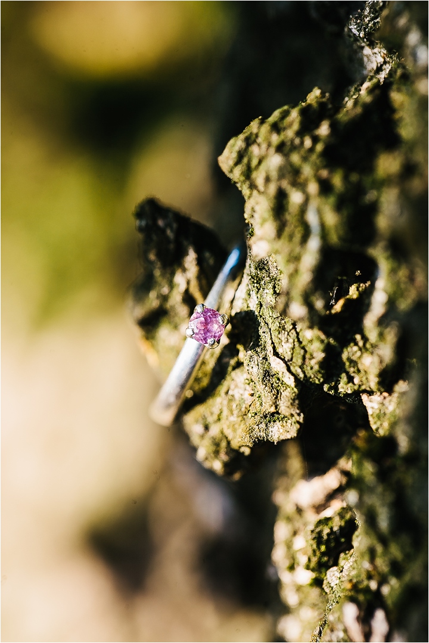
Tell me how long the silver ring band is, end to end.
19 mm

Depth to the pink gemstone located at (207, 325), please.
42 mm

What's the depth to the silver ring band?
44 mm

